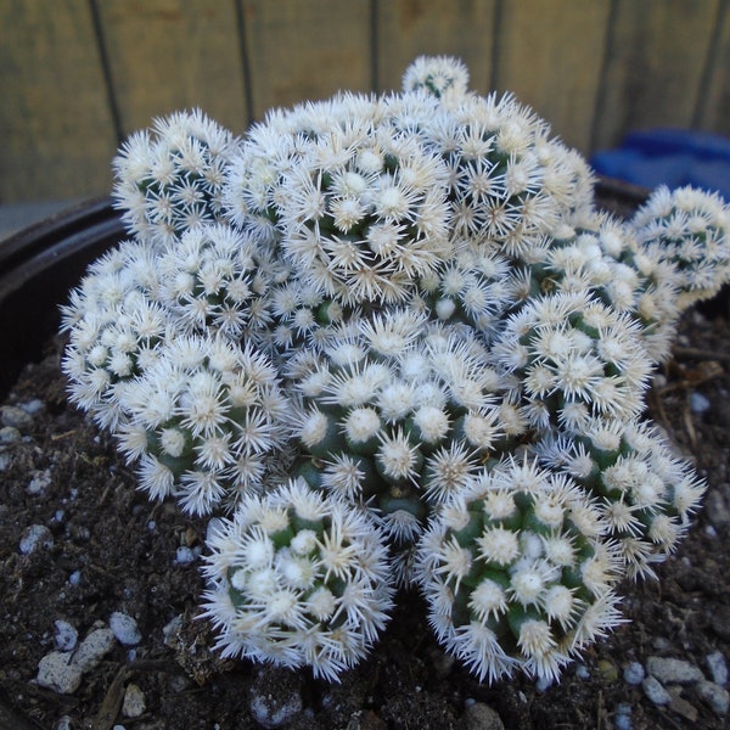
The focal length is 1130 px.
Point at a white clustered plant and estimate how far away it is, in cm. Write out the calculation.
Location: (394, 369)
Opposite edges: (117, 203), (681, 534)
Span in the image = √((681 - 117)² + (534 - 203)²) = 654 px
True span ≈ 9.2 cm
Depth = focal length × true span / span in the image = 1130 × 9.2 / 654 = 15.9 cm
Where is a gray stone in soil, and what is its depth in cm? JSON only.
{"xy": [673, 670], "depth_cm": 16.7}
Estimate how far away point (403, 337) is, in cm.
16.2
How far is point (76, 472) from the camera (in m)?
0.185
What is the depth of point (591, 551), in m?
0.144
